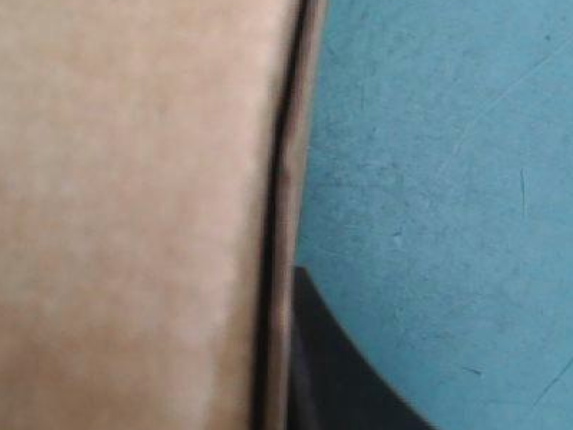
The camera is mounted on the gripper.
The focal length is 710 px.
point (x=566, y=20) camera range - 26 centimetres
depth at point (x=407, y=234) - 25 centimetres
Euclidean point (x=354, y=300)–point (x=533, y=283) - 6 centimetres
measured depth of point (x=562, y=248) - 25 centimetres
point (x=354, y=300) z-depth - 25 centimetres
